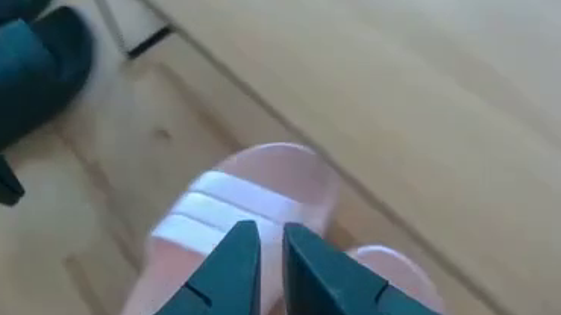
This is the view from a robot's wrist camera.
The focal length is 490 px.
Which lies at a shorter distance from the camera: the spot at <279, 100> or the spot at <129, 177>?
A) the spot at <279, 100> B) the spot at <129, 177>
A

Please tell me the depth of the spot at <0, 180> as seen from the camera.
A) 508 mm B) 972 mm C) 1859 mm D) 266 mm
D

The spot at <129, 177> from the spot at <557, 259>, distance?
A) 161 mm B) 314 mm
B

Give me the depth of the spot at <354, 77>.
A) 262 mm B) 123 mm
A

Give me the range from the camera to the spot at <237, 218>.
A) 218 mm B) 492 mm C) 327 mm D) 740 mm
C

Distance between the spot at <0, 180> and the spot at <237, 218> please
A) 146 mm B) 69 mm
A

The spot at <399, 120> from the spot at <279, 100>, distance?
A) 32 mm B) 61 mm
B

